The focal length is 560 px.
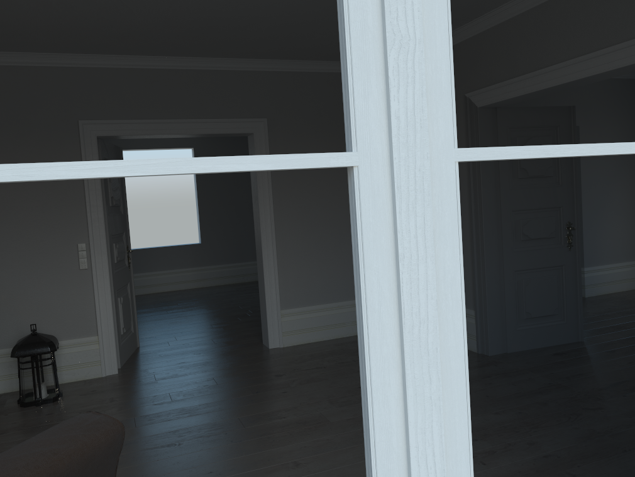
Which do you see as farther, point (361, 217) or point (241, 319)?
point (241, 319)

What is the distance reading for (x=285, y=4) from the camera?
377cm

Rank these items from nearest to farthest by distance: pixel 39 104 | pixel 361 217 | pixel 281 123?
pixel 361 217, pixel 39 104, pixel 281 123

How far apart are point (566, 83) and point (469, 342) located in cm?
230

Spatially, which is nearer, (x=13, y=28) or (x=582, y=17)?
(x=582, y=17)

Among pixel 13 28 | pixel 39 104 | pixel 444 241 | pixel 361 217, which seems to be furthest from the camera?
pixel 39 104

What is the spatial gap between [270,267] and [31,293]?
2.06m

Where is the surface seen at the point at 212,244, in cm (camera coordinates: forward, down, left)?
(984, 11, 185)

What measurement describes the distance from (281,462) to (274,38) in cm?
322

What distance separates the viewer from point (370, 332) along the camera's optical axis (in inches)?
28.0

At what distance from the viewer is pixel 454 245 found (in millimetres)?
751

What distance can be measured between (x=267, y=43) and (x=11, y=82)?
211cm

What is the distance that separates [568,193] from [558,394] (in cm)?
189

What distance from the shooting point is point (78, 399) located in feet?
14.1

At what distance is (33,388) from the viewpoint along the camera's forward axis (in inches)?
165

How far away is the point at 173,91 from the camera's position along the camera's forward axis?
4980 millimetres

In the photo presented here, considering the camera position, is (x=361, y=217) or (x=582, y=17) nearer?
(x=361, y=217)

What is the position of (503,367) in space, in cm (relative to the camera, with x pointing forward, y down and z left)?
(437, 101, -145)

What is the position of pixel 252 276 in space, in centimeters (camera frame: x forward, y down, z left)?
(1008, 69, 118)

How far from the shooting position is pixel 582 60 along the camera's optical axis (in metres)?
3.52

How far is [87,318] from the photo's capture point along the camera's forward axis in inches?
189

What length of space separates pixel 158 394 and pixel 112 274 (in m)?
1.30

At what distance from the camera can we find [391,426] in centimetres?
73
